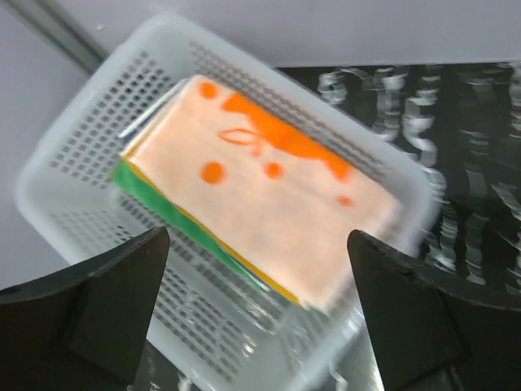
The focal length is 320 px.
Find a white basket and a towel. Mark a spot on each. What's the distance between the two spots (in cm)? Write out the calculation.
White basket: at (216, 326), depth ≈ 33.3 cm
Towel: at (270, 191), depth ≈ 30.8 cm
Gap in the image plane ≈ 15.2 cm
Depth gap = 33.3 − 30.8 = 2.5 cm
Distance = √(gap in the image plane² + depth gap²) = √(15.2² + 2.5²) = 15.4 cm
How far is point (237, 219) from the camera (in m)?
0.308
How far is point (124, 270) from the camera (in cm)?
10.3
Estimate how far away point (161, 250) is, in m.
0.139
